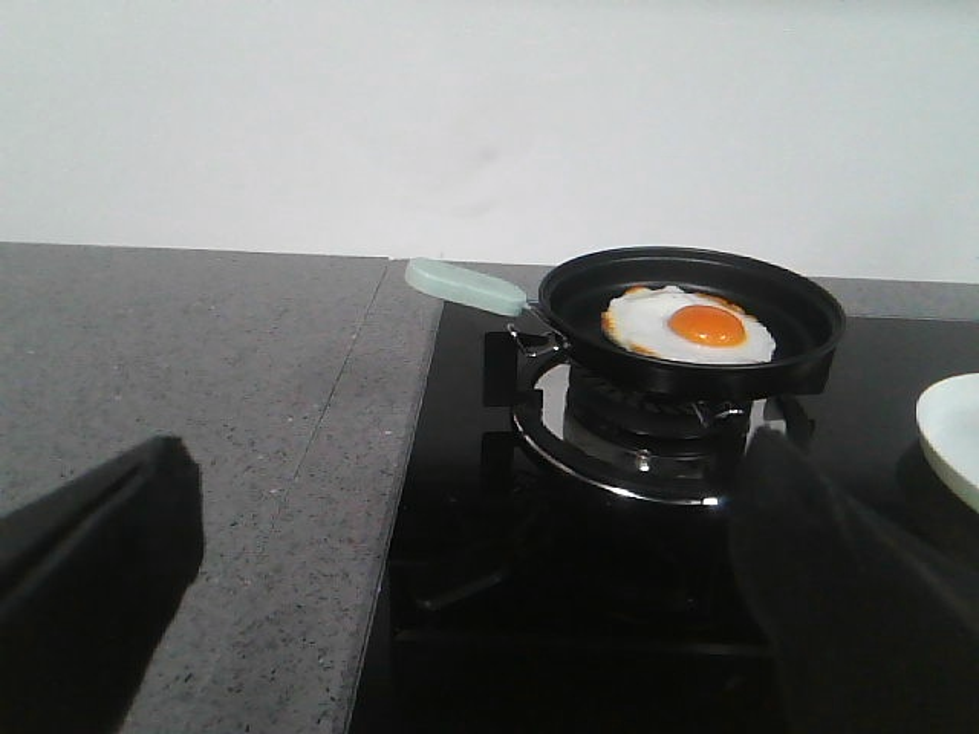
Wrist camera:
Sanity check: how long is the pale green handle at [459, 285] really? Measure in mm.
65 mm.

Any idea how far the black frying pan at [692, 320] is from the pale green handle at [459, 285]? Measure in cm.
14 cm.

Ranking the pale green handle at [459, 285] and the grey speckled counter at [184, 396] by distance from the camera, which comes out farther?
The grey speckled counter.

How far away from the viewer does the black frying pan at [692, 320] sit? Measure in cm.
42 cm.

